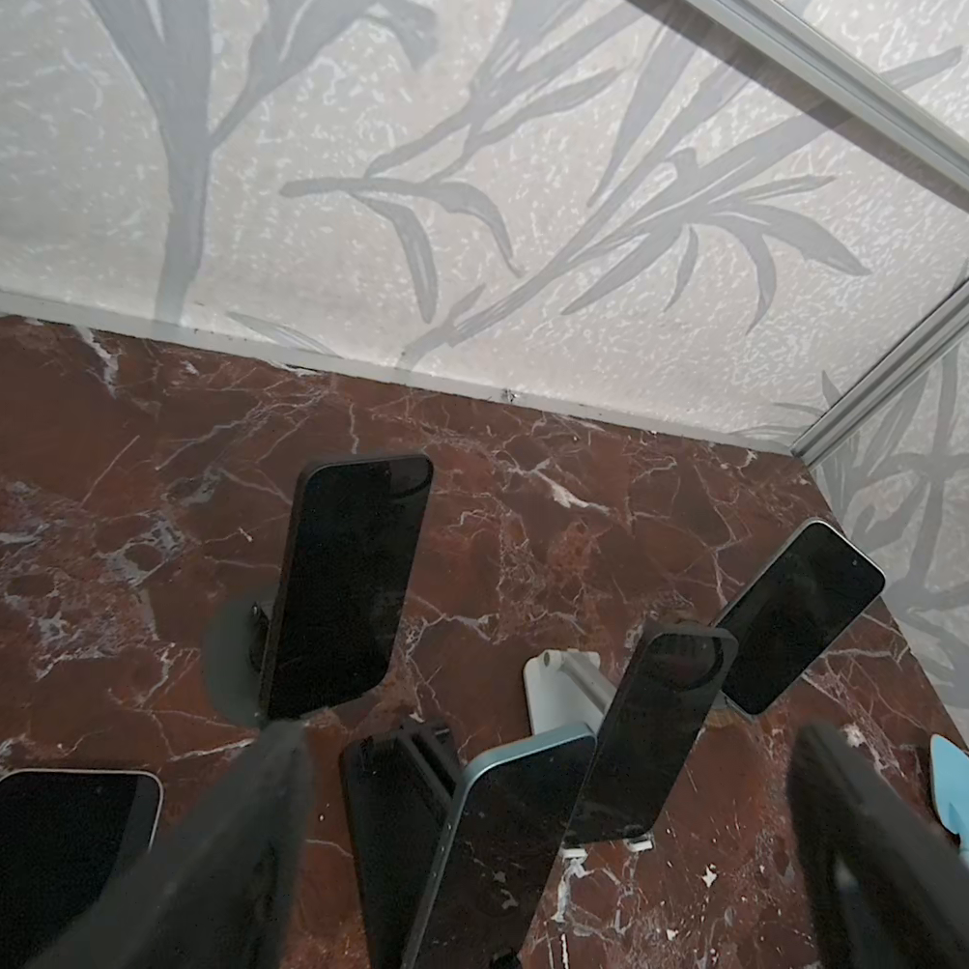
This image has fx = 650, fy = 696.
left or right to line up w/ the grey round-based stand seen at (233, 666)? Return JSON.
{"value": "left"}
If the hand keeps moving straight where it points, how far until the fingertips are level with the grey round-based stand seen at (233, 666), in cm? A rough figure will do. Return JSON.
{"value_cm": 22}
